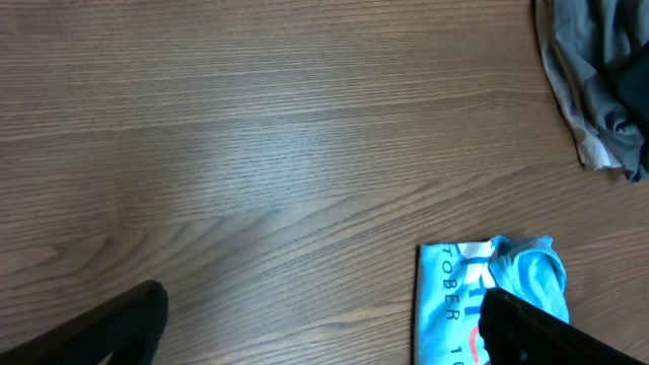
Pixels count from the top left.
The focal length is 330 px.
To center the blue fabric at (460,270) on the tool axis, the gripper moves 0.149 m right and 0.173 m down.
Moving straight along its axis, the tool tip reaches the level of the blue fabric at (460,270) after 0.212 m.
